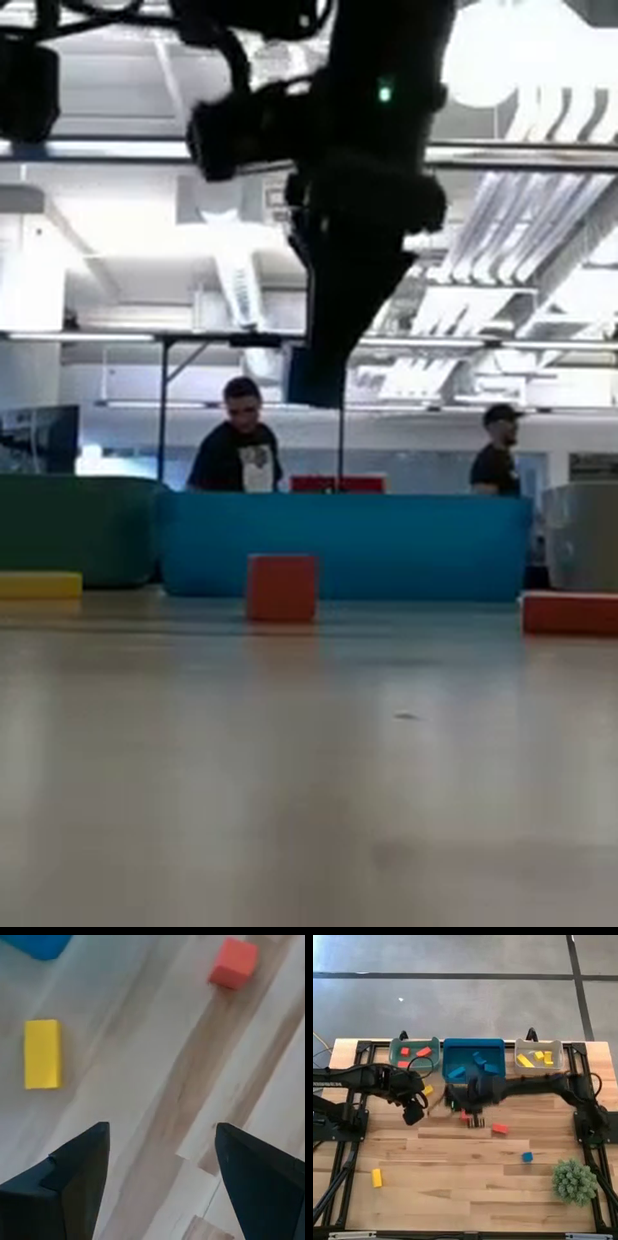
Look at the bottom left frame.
- How far do I need to slide sideways to line up with the yellow bar at (x=42, y=1053)?
A. right 3.9 inches
B. left 3.9 inches
- B
- How should the TCP move, along its own three axes, to reach the red cube at (x=235, y=963)?
A. right 2.7 inches / down 3.0 inches / forward 6.4 inches
B. right 2.7 inches / up 3.0 inches / forward 6.4 inches
C. left 2.7 inches / up 3.0 inches / forward 6.4 inches
D. left 2.7 inches / down 3.0 inches / forward 6.4 inches
- B
- How far is the yellow bar at (x=42, y=1053) in front of your fingers, counting only the direction they point?
A. 2.0 inches
B. 5.5 inches
C. 1.2 inches
D. 3.3 inches
- B
